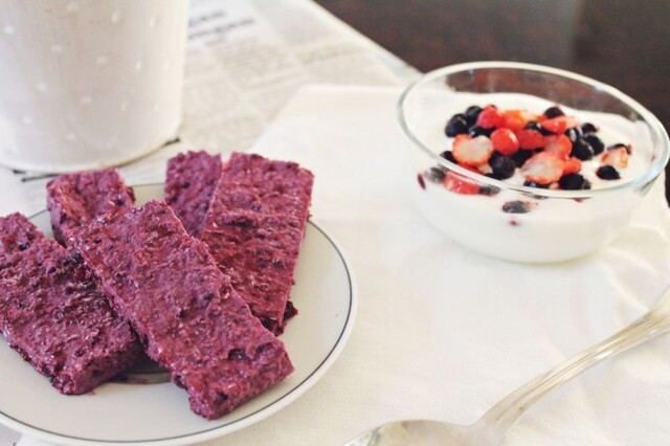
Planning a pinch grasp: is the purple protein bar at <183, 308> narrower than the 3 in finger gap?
yes
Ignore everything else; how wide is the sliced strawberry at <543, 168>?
0.6 in
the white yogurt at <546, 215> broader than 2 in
yes
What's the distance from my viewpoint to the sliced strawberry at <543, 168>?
20.1 in
